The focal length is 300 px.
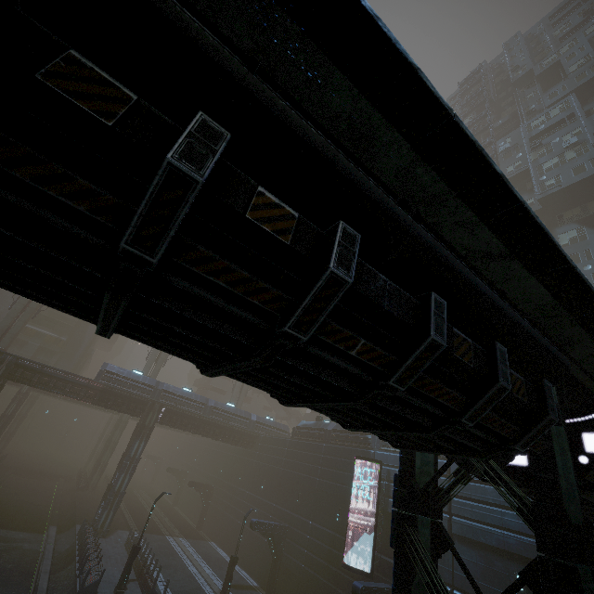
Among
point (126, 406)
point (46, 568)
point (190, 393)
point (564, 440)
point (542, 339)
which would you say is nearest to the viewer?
point (542, 339)

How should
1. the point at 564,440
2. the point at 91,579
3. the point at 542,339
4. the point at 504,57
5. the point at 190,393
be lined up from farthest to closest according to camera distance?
the point at 504,57, the point at 190,393, the point at 91,579, the point at 564,440, the point at 542,339

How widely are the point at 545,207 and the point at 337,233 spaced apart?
44622mm

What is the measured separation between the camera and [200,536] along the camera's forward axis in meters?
35.3

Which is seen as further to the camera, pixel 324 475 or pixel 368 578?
pixel 324 475

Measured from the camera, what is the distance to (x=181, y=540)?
32281mm

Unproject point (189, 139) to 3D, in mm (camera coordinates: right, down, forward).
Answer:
(-693, -1017, 1921)

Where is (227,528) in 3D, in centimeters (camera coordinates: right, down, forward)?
(-789, 2641, 3388)

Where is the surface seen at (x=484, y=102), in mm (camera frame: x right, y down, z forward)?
(32803, -34105, 52094)

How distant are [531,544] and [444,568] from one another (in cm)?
500

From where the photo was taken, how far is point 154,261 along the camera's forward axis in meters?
2.03

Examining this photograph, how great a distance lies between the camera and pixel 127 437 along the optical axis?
7762 cm

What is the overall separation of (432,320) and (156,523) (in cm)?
4611

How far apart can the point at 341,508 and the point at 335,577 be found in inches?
159

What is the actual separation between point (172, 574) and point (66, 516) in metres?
17.4

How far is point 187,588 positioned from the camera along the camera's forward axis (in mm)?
22047

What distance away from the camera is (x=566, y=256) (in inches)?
134

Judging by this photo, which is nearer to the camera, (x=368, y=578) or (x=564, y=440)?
(x=564, y=440)

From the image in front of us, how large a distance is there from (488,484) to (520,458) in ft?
45.6

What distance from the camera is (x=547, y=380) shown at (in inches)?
169

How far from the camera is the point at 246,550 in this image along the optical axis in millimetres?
29672

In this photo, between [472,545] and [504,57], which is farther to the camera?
[504,57]

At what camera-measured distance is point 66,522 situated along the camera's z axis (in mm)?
30422
